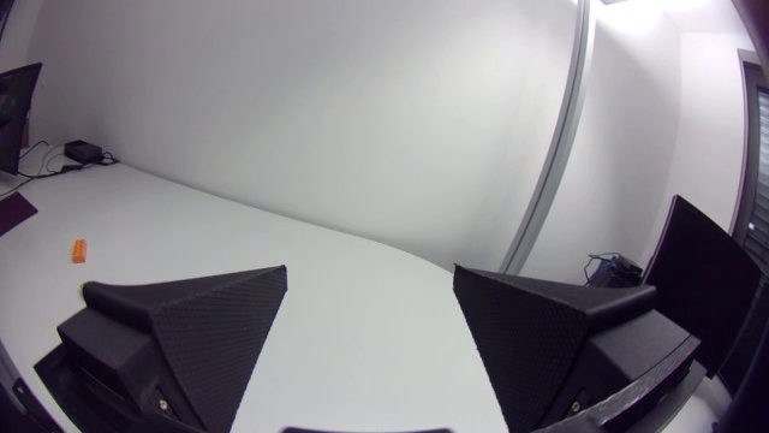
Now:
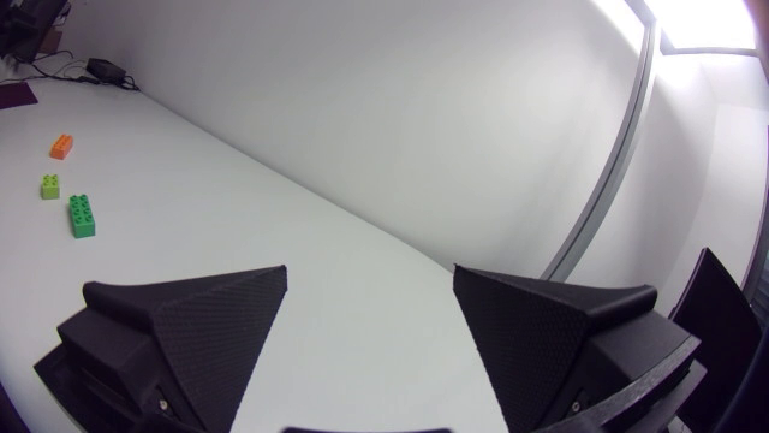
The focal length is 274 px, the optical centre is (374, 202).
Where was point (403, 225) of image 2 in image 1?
[375, 229]
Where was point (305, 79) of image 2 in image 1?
[260, 122]
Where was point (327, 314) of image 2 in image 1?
[312, 327]
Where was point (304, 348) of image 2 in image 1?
[297, 356]
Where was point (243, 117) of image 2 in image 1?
[216, 166]
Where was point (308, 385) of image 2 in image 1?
[302, 381]
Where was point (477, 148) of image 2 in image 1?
[426, 147]
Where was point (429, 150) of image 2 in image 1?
[382, 160]
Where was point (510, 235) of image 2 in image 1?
[475, 216]
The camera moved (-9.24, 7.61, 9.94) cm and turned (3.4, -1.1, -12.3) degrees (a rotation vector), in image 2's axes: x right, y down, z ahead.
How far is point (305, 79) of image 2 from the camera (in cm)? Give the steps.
In image 1: (260, 122)
Lens distortion: too large to triangulate
Depth ≈ 71.3 cm
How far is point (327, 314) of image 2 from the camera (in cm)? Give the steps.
In image 1: (312, 327)
Lens distortion: too large to triangulate
Depth ≈ 35.0 cm
